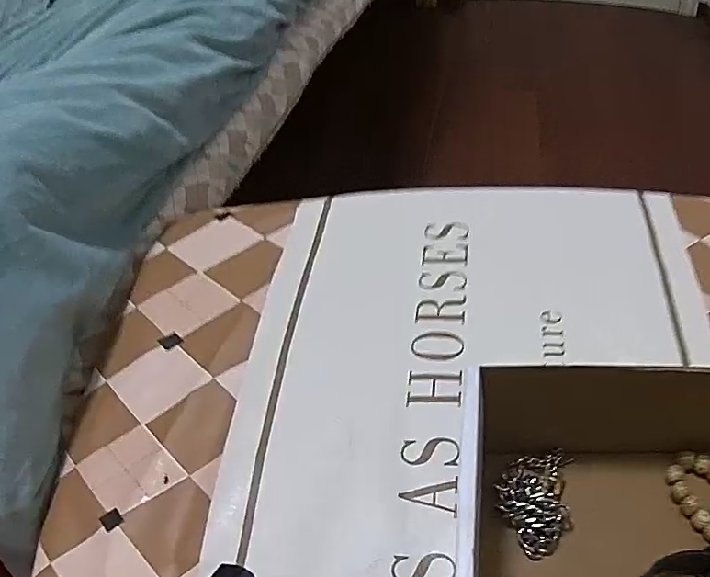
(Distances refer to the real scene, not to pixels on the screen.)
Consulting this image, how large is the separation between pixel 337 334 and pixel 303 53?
52.5 cm

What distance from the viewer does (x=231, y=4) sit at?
1.808 ft

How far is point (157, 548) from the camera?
0.835 feet

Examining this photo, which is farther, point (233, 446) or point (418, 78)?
point (418, 78)

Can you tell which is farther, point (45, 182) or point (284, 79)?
point (284, 79)

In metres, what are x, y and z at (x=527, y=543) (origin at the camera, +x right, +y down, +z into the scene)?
(0.073, 0.109, 0.217)

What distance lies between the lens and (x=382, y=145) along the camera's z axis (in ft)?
4.243

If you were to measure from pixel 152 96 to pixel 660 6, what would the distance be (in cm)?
218.5

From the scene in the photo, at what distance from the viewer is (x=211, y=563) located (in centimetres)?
24.4

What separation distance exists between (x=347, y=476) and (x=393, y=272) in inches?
5.43

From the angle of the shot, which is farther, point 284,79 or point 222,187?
point 284,79

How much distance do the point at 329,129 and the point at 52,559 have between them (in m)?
1.253

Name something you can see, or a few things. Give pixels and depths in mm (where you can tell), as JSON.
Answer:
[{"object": "white lettered runner", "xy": [374, 354], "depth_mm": 311}, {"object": "silver chain", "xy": [535, 505]}, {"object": "blue duvet", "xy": [16, 152]}]

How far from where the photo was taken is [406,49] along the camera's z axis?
170.5cm

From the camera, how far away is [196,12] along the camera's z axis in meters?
0.520

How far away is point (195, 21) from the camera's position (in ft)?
1.677

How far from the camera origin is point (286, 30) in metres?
0.677

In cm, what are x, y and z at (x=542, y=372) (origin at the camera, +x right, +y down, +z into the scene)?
(7.2, 3.1, 20.6)
